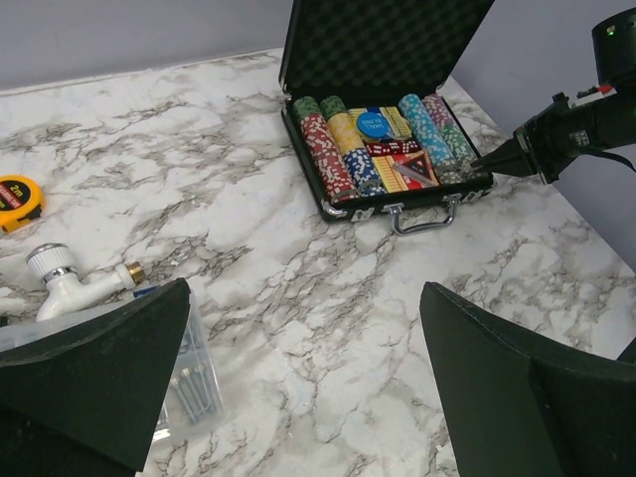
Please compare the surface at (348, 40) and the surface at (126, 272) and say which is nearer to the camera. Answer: surface at (126, 272)
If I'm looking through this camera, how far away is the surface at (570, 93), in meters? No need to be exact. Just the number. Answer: 0.65
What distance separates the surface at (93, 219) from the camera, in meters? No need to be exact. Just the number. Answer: 0.44
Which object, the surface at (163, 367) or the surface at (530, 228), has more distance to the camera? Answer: surface at (530, 228)
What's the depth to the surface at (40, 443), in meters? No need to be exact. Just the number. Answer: 0.07
